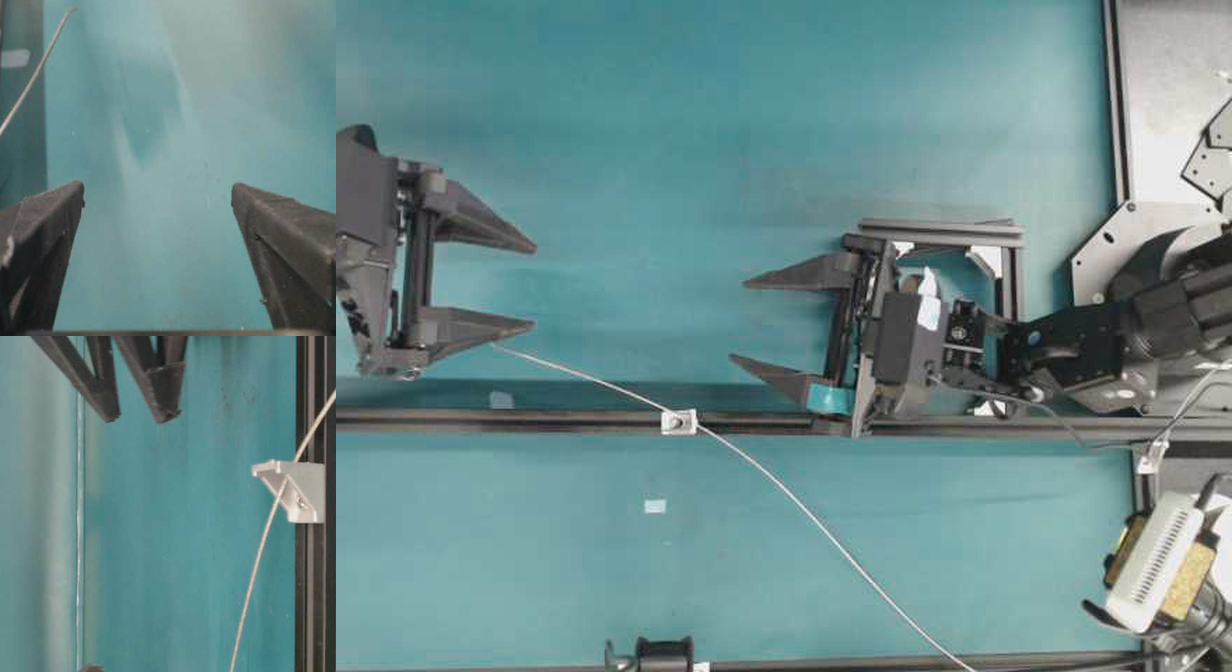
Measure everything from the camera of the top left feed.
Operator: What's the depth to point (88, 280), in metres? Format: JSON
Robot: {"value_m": 0.243}
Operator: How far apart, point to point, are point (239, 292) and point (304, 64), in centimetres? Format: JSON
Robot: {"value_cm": 22.2}
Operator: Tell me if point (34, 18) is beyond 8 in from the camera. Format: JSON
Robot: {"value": true}
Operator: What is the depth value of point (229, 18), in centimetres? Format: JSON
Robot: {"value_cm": 42.5}
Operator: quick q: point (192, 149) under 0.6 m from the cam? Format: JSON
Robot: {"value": true}
